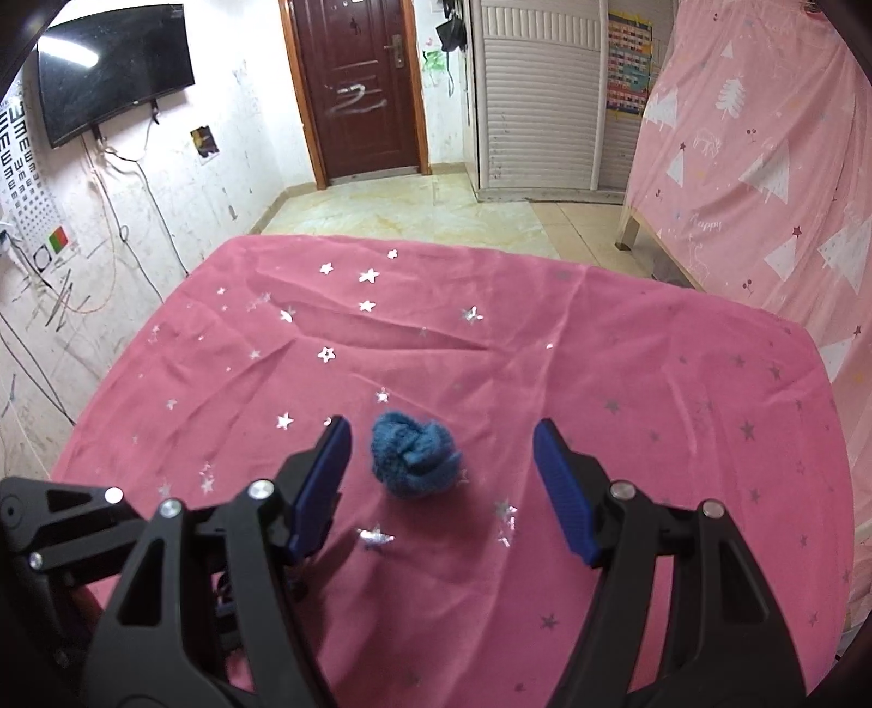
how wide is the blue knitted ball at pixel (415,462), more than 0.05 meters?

No.

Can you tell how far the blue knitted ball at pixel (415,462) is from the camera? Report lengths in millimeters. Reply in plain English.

The camera is separated from the blue knitted ball at pixel (415,462) by 108 millimeters.

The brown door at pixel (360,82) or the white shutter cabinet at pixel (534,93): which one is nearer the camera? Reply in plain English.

When the brown door at pixel (360,82) and the white shutter cabinet at pixel (534,93) are compared by distance to the camera, the closer is the white shutter cabinet.

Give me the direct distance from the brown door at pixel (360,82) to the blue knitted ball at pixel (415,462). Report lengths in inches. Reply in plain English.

The Euclidean distance from the brown door at pixel (360,82) to the blue knitted ball at pixel (415,462) measures 102.7 inches.

